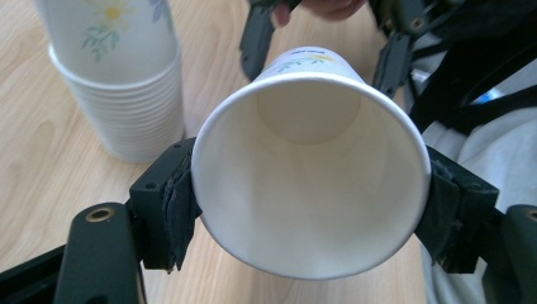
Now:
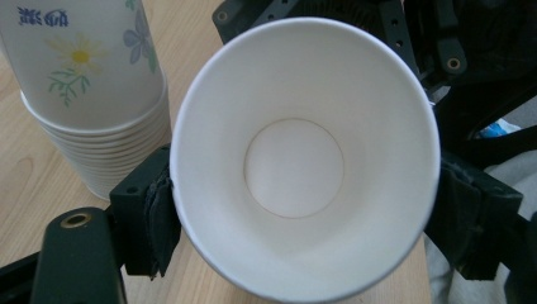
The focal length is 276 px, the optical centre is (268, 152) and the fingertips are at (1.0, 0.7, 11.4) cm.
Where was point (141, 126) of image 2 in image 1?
[159, 82]
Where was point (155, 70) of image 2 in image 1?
[171, 28]
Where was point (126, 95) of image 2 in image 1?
[148, 52]
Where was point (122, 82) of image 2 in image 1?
[145, 39]
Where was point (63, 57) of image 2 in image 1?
[98, 13]
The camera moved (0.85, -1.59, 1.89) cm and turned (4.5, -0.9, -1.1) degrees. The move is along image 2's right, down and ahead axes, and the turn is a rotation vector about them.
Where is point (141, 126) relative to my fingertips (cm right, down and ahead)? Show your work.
In image 1: (159, 82)
Lens distortion: small
Without the rotation = (159, 82) rotated by (-4.5, 0.9, 1.1) degrees = (167, 103)
Shift in x = 167 - 141 = 26 px
Pixels from centre = 167 - 268 = -101 px
Depth = (focal length · move right - pixels from centre · move ahead) / shift = (276 · 0.85 - (-101) · 1.89) / 26 = (234.6 - (-190.89)) / 26 = 425.49 / 26 = 16.4 cm
Right of the camera = (x - centre x) · depth / focal length = (141 - 268) · 16.4 / 276 = -7.5 cm
Down from the camera = (y - centre y) · depth / focal length = (126 - 152) · 16.4 / 276 = -1.5 cm
From the fingertips = (right, down, depth) - fingertips = (-7.5, -1.5, 16.4) - (1.0, 0.7, 11.4) = (-8.5, -2.2, 5.0) cm
Would the fingertips close on that exact spot? no
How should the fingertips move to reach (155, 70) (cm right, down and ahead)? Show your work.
In image 1: (171, 28)
Lens distortion: small
Without the rotation = (171, 28) rotated by (-4.5, 0.9, 1.1) degrees = (181, 52)
Shift in x = 181 - 155 = 26 px
Pixels from centre = 181 - 268 = -87 px
Depth = (focal length · move right - pixels from centre · move ahead) / shift = (276 · 0.85 - (-87) · 1.89) / 26 = (234.6 - (-164.43)) / 26 = 399.03 / 26 = 15.3 cm
Right of the camera = (x - centre x) · depth / focal length = (155 - 268) · 15.3 / 276 = -6.3 cm
Down from the camera = (y - centre y) · depth / focal length = (70 - 152) · 15.3 / 276 = -4.5 cm
From the fingertips = (right, down, depth) - fingertips = (-6.3, -4.5, 15.3) - (1.0, 0.7, 11.4) = (-7.3, -5.2, 3.9) cm
Would the fingertips close on that exact spot? no
